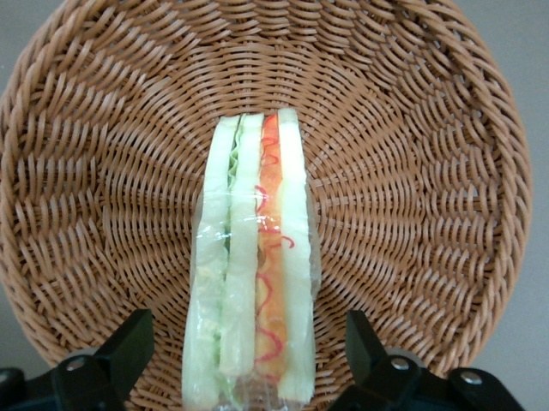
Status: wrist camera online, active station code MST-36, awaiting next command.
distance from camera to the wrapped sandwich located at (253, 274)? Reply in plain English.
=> Looks like 135 millimetres.
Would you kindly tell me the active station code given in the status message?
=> The active station code is MST-36.
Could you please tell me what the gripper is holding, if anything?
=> The gripper doesn't appear to be holding anything.
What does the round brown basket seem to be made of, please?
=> Wicker or a rattan-like material
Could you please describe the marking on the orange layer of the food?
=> A squiggly red line
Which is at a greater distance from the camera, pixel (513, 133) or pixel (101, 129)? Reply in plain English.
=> Pixel (101, 129) is more distant.
